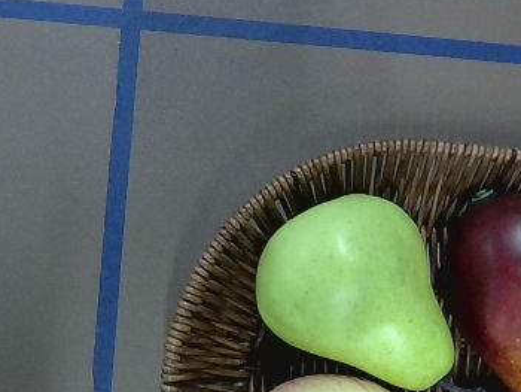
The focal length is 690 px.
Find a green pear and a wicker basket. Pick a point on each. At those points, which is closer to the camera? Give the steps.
Green pear: pixel (344, 283), depth ≈ 27.7 cm
Wicker basket: pixel (225, 361), depth ≈ 32.1 cm
Comparison: 27.7 < 32.1
Answer: green pear
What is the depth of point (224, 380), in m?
0.326
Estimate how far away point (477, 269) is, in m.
0.300
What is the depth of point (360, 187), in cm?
32.1
